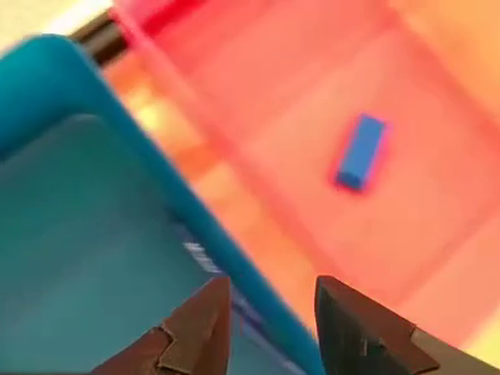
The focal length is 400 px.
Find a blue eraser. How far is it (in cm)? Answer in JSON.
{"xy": [360, 151], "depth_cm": 25.4}
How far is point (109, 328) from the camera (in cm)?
23.2
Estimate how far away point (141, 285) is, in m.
0.24
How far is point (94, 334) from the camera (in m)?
0.23
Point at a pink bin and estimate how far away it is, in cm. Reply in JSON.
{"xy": [464, 212], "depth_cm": 26.6}
